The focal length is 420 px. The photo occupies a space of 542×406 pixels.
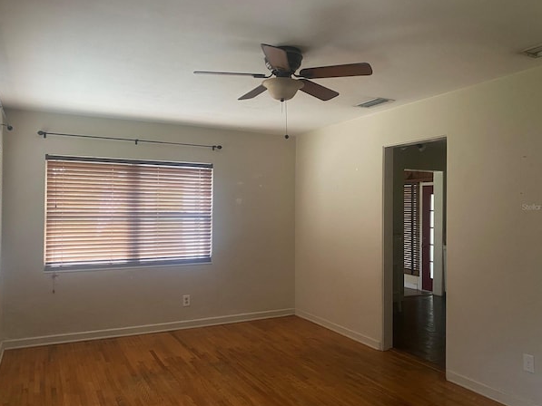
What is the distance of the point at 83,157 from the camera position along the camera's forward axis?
14.7 ft

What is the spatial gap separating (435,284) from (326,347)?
349cm

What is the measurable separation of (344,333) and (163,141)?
3.00m

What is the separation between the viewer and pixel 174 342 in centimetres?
446

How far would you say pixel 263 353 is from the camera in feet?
13.5

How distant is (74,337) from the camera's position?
4.41 m

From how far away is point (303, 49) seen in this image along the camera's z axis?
2.60m

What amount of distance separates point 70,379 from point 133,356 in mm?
655

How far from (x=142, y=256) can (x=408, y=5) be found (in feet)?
12.5

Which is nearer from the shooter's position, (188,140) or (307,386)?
(307,386)

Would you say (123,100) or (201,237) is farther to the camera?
(201,237)

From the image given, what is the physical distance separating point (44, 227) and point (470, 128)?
4.12m

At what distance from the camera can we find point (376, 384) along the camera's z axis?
3.43 m

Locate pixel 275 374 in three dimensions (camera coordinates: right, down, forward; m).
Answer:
(0.04, 1.47, 3.60)

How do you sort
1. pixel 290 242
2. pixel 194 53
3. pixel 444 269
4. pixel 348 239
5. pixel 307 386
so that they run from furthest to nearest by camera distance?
1. pixel 444 269
2. pixel 290 242
3. pixel 348 239
4. pixel 307 386
5. pixel 194 53

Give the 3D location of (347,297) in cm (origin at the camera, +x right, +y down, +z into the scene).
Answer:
(85, 106, 473)

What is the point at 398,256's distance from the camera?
589 cm

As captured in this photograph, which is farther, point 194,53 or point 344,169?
point 344,169

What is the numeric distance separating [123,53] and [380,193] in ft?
9.01

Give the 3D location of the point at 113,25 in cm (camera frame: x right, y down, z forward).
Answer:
(-86, -97, 230)

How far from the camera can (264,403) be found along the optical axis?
3.06 m

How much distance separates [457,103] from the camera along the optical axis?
3.52m

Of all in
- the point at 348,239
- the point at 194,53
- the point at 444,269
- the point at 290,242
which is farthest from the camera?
the point at 444,269
